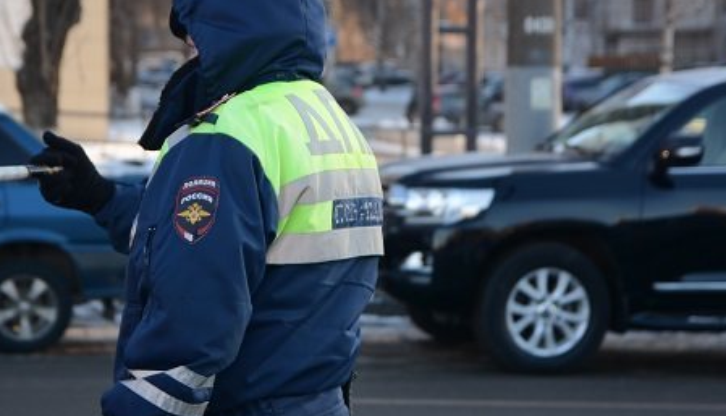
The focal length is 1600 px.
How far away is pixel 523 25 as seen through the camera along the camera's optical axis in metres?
13.1

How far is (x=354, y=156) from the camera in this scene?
10.7 ft

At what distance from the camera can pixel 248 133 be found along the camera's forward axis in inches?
119

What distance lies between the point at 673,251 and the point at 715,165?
605 mm

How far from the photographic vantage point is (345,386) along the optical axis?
341 centimetres

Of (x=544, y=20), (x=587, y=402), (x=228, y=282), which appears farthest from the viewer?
(x=544, y=20)

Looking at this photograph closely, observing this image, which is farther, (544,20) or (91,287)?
(544,20)

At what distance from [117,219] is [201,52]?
30.3 inches

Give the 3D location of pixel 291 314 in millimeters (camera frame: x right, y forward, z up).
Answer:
(-138, 3099, -207)

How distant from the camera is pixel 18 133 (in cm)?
1030

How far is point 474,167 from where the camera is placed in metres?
10.1

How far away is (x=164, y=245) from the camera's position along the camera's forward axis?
9.64 ft

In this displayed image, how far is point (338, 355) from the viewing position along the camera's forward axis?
3.18m

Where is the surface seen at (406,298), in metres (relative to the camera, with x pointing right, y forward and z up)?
(0.27, 9.90, -0.56)

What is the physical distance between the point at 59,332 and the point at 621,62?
54.1 metres

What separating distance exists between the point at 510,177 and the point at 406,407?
1.85m

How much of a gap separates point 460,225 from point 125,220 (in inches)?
241

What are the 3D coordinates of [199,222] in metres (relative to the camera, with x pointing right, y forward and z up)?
(-0.30, 2.90, -0.03)

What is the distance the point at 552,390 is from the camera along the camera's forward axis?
9326 mm

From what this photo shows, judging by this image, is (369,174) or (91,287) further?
(91,287)

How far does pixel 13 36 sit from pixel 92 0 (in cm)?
567

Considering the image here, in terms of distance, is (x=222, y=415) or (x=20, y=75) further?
(x=20, y=75)

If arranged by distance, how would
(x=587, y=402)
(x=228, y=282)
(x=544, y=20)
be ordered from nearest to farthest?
(x=228, y=282) → (x=587, y=402) → (x=544, y=20)
